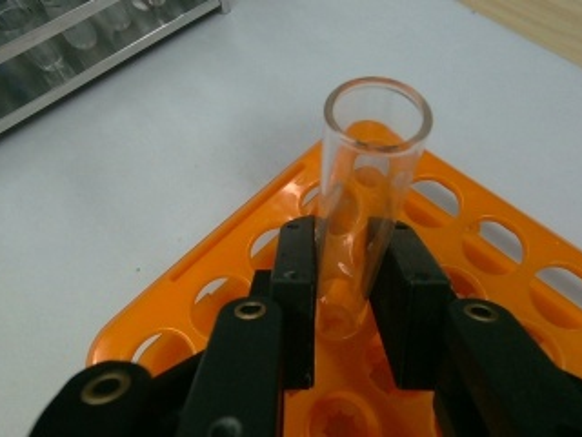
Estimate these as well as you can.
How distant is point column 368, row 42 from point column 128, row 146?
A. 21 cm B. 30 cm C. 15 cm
C
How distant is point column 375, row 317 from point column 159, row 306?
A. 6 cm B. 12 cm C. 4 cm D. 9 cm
A
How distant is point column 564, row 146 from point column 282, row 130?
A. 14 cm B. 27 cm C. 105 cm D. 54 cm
A
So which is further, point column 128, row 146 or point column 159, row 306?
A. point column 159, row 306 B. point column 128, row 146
B
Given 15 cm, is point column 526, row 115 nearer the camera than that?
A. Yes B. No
B
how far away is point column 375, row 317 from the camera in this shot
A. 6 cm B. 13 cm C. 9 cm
C
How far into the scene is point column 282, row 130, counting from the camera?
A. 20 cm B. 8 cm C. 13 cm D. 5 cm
A
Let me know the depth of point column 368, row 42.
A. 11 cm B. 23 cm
B
